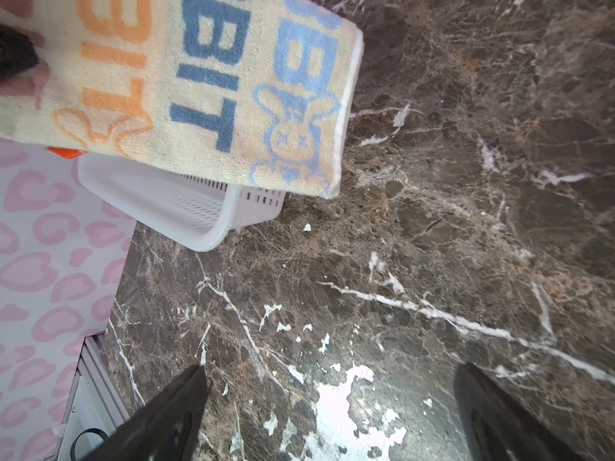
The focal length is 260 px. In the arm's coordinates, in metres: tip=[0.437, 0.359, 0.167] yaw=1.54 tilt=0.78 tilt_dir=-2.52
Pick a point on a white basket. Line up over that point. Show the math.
White basket: at (230, 208)
Spot straight below the gripper: (416, 312)
Error right in the picture: about -0.117 m
Error up in the picture: about 0.079 m
Picture right, in the arm's axes = (cos(yaw), sin(yaw)) = (cos(1.54), sin(1.54)) = (0.031, 1.000)
Picture up, in the arm's axes = (-sin(yaw), cos(yaw)) = (-1.000, 0.031)
Move = error right * picture right + error up * picture up = -0.117 * (0.031, 1.000) + 0.079 * (-1.000, 0.031) = (-0.083, -0.115) m
Target = tip + move = (0.437, 0.359) + (-0.083, -0.115) = (0.354, 0.244) m
Distance to move = sqrt((-0.083)^2 + (-0.115)^2) = 0.142 m
Lined up already (within 0.02 m)? 0.142 >= 0.02, so no
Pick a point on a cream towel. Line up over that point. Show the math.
Cream towel: at (209, 88)
Spot straight below the gripper: (416, 312)
Error right in the picture: about -0.100 m
Error up in the picture: about 0.148 m
Picture right, in the arm's axes = (cos(yaw), sin(yaw)) = (cos(1.54), sin(1.54)) = (0.031, 1.000)
Picture up, in the arm's axes = (-sin(yaw), cos(yaw)) = (-1.000, 0.031)
Move = error right * picture right + error up * picture up = -0.100 * (0.031, 1.000) + 0.148 * (-1.000, 0.031) = (-0.151, -0.095) m
Target = tip + move = (0.437, 0.359) + (-0.151, -0.095) = (0.286, 0.264) m
Distance to move = sqrt((-0.151)^2 + (-0.095)^2) = 0.178 m
Lined up already (within 0.02 m)? 0.178 >= 0.02, so no
